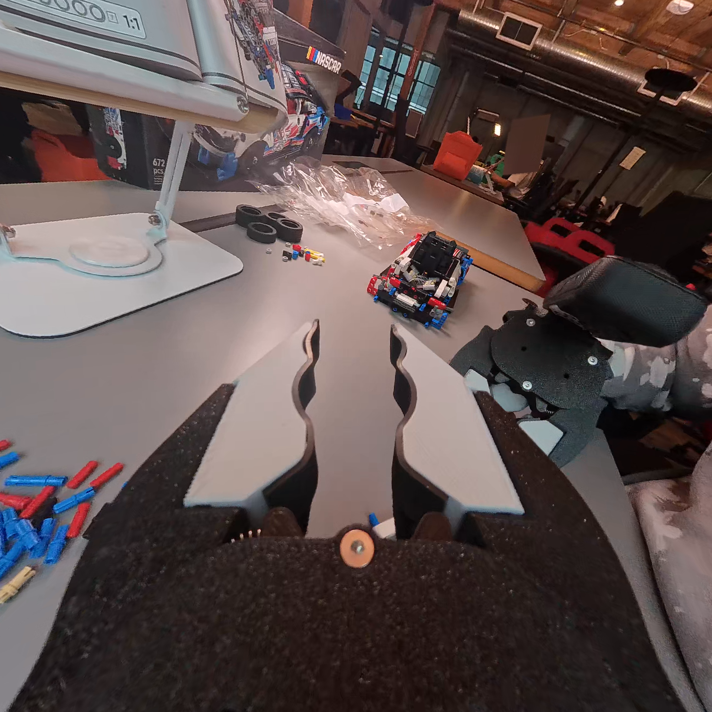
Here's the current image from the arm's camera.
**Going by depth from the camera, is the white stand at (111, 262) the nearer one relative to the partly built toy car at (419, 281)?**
Yes

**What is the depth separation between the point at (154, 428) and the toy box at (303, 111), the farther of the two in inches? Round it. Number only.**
15

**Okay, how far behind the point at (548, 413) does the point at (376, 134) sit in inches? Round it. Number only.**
153

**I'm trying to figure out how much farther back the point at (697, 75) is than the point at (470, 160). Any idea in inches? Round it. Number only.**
62

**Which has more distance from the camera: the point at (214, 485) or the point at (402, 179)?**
point at (402, 179)

